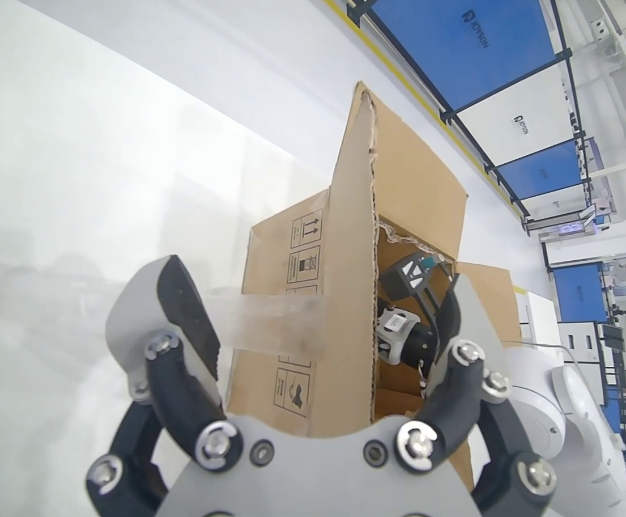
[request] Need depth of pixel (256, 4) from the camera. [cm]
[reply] 130.9 centimeters from the camera.
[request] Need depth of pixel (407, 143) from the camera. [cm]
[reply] 33.4 centimeters from the camera.
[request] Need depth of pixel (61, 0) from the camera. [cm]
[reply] 77.4 centimeters from the camera.
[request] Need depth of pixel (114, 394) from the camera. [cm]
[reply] 25.6 centimeters from the camera.
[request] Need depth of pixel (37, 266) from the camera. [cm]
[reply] 23.6 centimeters from the camera.
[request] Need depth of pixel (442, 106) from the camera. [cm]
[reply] 264.1 centimeters from the camera.
